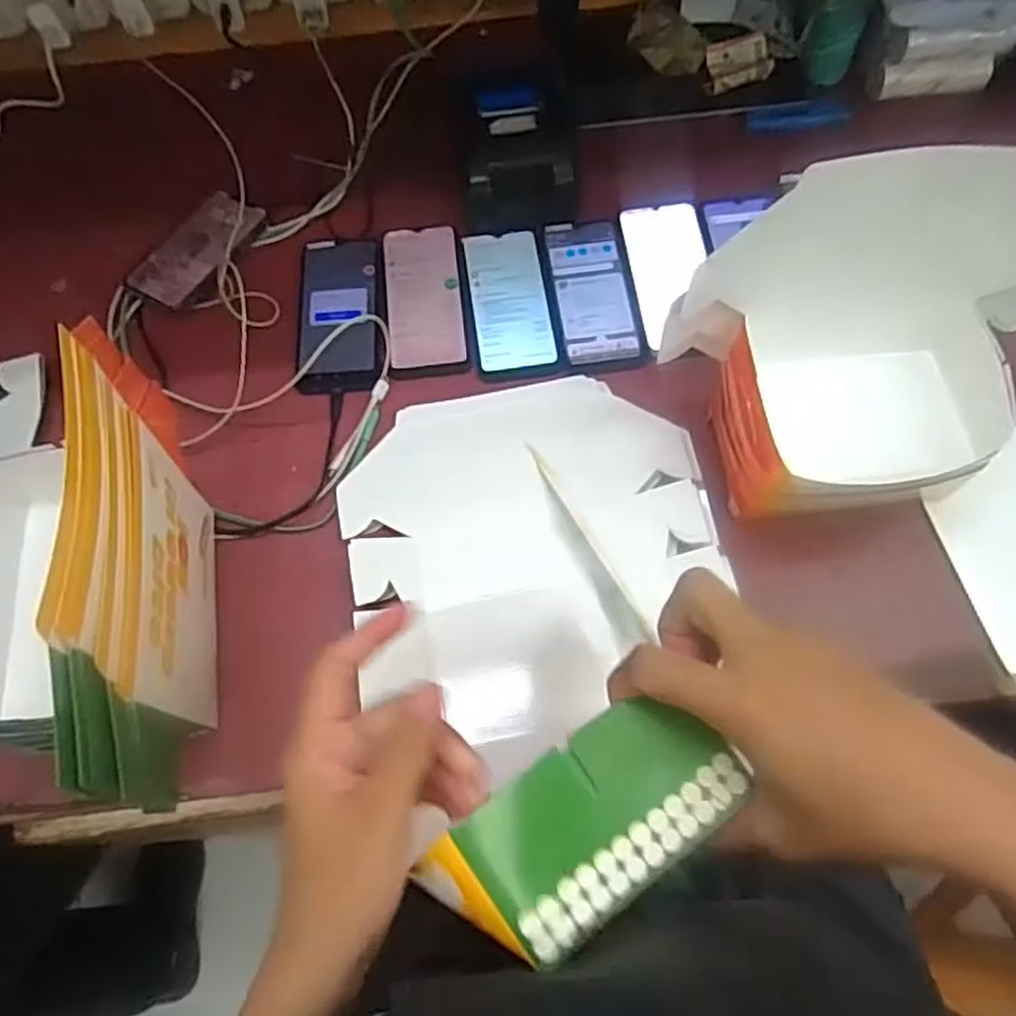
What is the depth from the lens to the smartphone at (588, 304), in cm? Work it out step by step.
Edge pixels: (580, 224), (609, 367)
Actual size across the view ≈ 13.7 cm
Size in pixels = √((609 - 580)² + (367 - 224)²) = 146 px
Focal length ≈ 750 px
Depth = focal length × actual size / size in pixels = 750 × 13.7 / 146 = 70.4 cm
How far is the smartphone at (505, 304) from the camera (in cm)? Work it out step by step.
Edge pixels: (500, 235), (521, 374)
Actual size across the view ≈ 13.2 cm
Size in pixels = √((521 - 500)² + (374 - 235)²) = 141 px
Depth = focal length × actual size / size in pixels = 750 × 13.2 / 141 = 70.2 cm
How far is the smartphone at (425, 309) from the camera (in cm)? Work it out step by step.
Edge pixels: (418, 230), (430, 372)
Actual size across the view ≈ 13.5 cm
Size in pixels = √((430 - 418)² + (372 - 230)²) = 143 px
Depth = focal length × actual size / size in pixels = 750 × 13.5 / 143 = 70.8 cm
